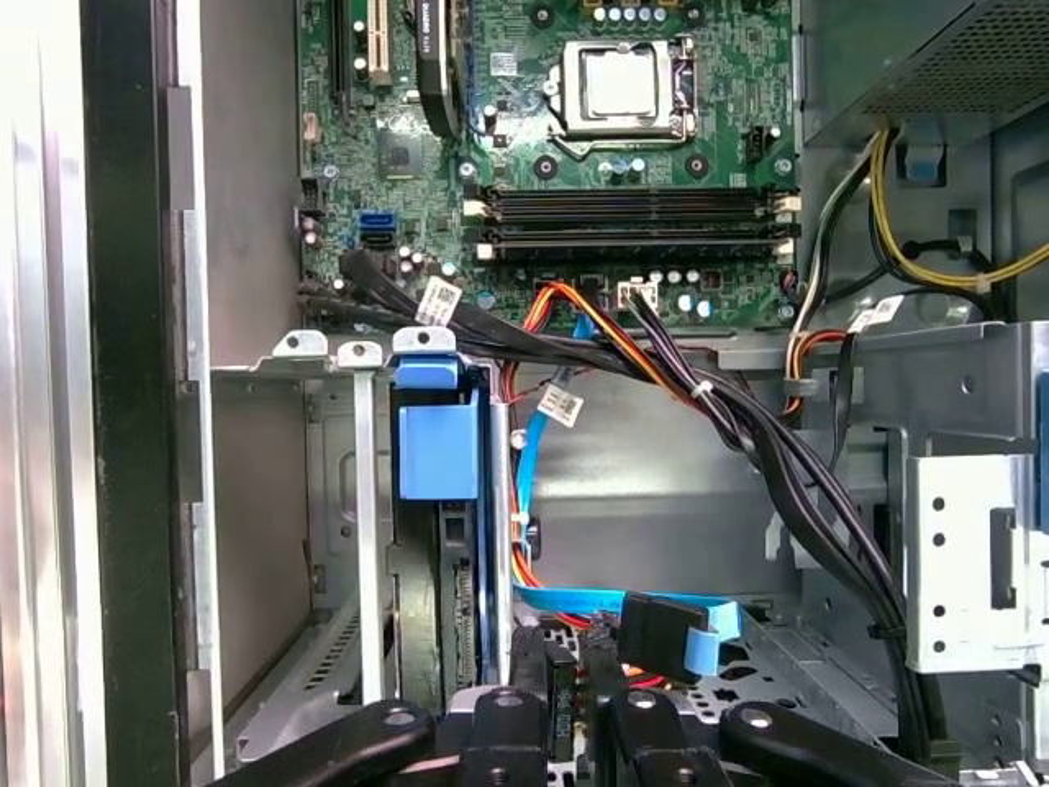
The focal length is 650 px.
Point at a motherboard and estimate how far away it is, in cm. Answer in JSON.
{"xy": [508, 146], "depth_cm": 31.9}
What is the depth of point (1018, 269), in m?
0.27
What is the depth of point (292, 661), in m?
0.26
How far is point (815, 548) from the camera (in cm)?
22.0
